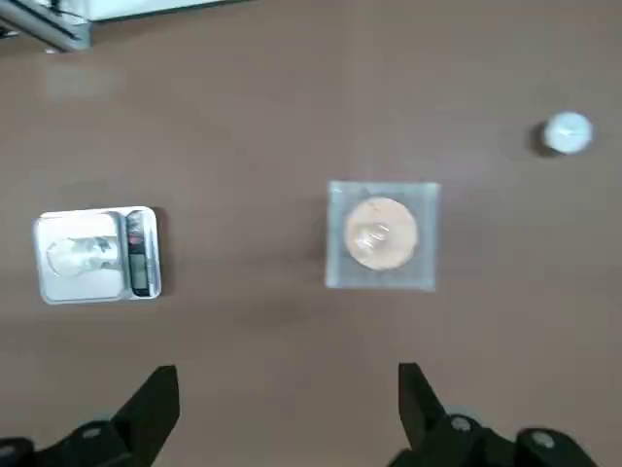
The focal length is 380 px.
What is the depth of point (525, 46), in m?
0.522
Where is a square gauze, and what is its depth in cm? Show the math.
Location: (340, 234)
Edges: (381, 289), (384, 181)
Size in the image = √((384 - 381)² + (289 - 181)²) = 108 px
Actual size ≈ 12.8 cm
Depth = focal length · actual size / size in the image = 380 · 12.8 / 108 = 45.0 cm
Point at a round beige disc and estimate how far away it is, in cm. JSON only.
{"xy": [398, 216], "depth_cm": 43.3}
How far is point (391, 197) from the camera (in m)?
0.442
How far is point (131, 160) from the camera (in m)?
0.613
